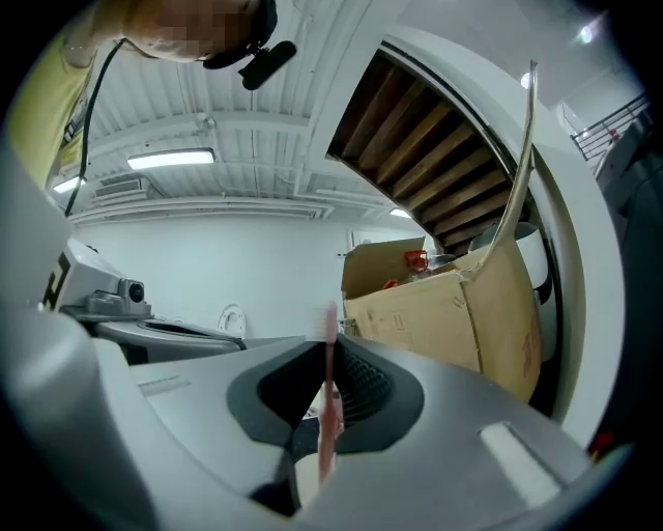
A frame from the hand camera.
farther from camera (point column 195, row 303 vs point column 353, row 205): Point column 353, row 205.
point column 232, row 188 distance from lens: 220 cm.
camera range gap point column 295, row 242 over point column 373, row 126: 140 cm.
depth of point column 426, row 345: 23 cm.
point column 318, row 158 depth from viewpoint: 164 cm.
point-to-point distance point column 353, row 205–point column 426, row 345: 284 cm.
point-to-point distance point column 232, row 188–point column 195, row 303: 193 cm.
